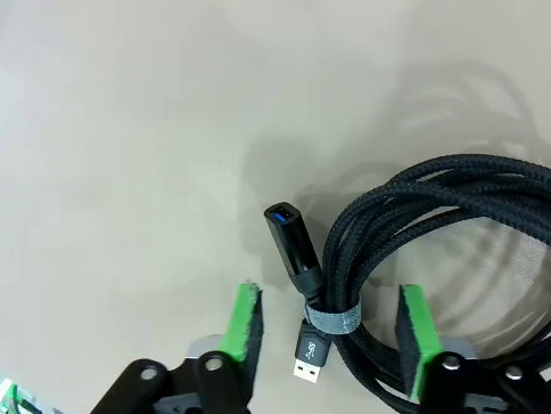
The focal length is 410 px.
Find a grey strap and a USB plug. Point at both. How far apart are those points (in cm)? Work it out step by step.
Grey strap: pixel (331, 323), depth ≈ 15.2 cm
USB plug: pixel (313, 343), depth ≈ 17.1 cm
Gap across the image ≈ 1.7 cm
Depth gap = 17.1 − 15.2 = 1.9 cm
Straight-line distance = √(gap across the image² + depth gap²) = √(1.7² + 1.9²) = 2.5 cm
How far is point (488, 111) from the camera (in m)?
0.133
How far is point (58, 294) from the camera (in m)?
0.191
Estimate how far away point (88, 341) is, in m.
0.204
